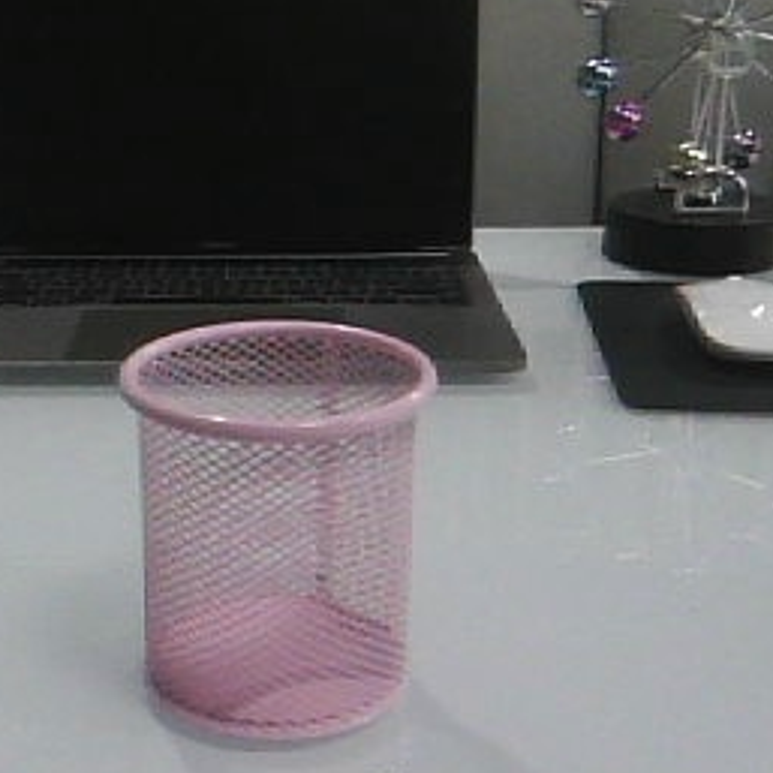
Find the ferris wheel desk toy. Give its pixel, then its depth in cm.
(720, 13), 85.6 cm
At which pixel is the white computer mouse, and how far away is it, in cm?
(735, 320), 70.5 cm
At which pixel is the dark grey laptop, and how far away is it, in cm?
(187, 106), 86.9 cm
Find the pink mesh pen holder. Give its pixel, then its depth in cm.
(281, 458), 38.5 cm
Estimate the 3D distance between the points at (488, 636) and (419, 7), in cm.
50.1
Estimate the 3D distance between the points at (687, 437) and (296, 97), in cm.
35.2
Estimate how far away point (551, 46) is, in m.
1.136
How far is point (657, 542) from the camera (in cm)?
54.2
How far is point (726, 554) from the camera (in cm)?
53.4
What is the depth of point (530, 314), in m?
0.807
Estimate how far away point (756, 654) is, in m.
0.469
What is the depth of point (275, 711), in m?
0.418
